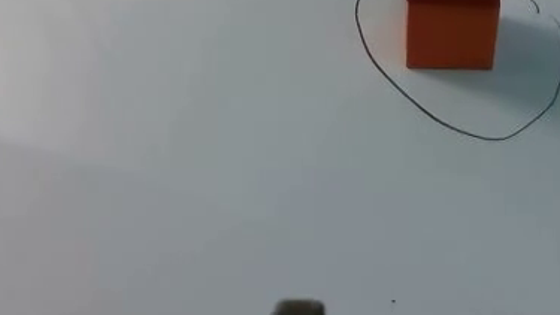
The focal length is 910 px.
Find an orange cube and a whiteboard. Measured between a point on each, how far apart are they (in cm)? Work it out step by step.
Orange cube: at (448, 36), depth ≈ 48.9 cm
Whiteboard: at (150, 141), depth ≈ 48.8 cm
Gap in the image plane ≈ 17.0 cm
Depth gap = 48.9 − 48.8 = 0.1 cm
Distance = √(gap in the image plane² + depth gap²) = √(17.0² + 0.1²) = 17.0 cm
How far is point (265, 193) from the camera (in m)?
0.462
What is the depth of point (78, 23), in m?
0.552
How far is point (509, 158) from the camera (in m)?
0.471
